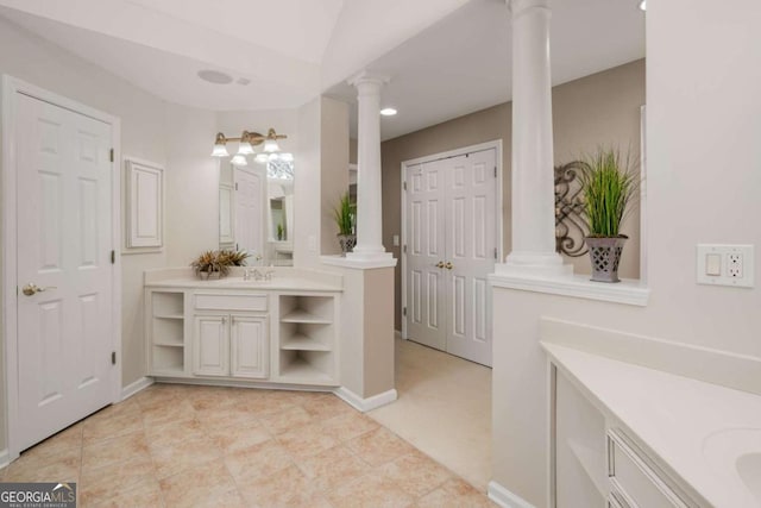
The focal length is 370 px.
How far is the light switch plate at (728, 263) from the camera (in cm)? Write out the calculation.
Endpoints: (696, 265), (753, 265)
Physical size ~ 16.8 cm
Size in the image = 753 - 696 = 57 px
Distance from the camera = focal length * physical size / size in the image = 370 * 16.8 / 57 = 109.1 cm
